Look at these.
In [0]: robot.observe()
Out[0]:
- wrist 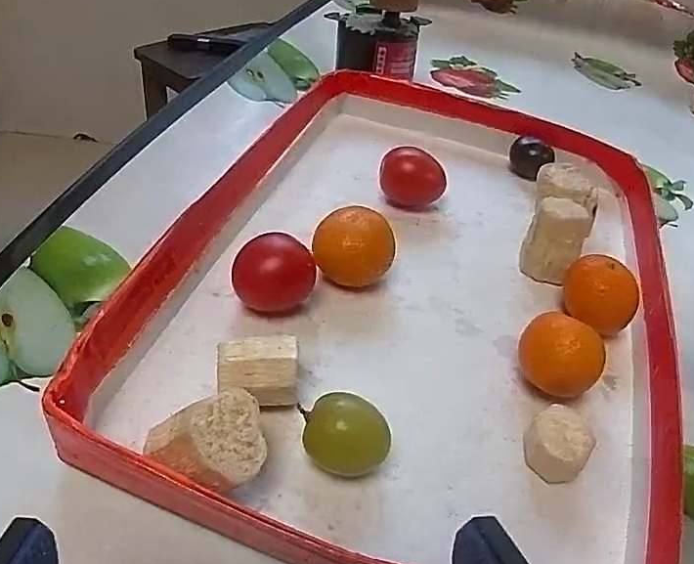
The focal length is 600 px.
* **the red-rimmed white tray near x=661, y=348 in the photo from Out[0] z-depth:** 23.2 cm.
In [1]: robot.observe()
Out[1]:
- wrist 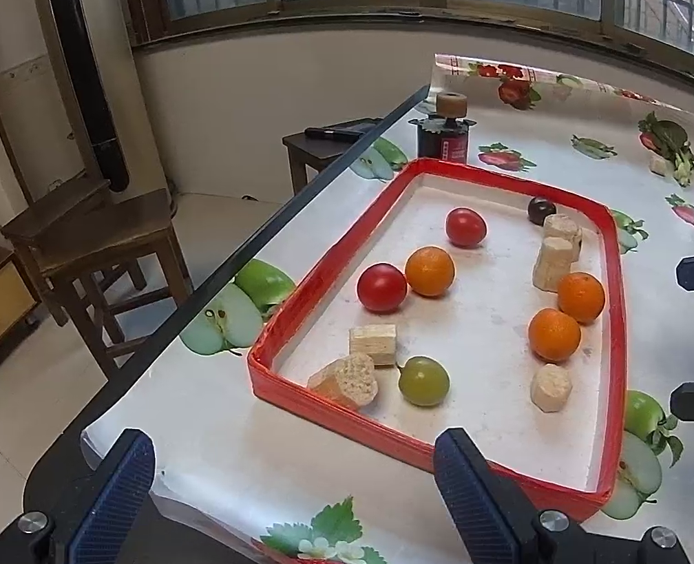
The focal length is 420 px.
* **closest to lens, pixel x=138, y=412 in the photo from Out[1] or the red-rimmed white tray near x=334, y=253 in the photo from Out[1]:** Pixel x=138, y=412 in the photo from Out[1].
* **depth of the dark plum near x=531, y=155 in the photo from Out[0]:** 34.7 cm.
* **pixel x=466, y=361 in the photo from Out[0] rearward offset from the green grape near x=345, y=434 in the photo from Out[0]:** 5.9 cm.
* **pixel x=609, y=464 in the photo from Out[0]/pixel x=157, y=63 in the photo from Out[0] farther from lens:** Pixel x=157, y=63 in the photo from Out[0].
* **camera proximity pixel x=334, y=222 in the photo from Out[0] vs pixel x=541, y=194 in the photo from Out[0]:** Pixel x=334, y=222 in the photo from Out[0].
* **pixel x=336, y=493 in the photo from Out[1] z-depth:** 19.0 cm.
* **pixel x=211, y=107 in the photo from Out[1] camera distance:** 175.6 cm.
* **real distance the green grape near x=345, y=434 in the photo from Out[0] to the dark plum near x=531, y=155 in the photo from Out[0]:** 23.6 cm.
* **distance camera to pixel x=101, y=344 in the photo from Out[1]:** 108.6 cm.
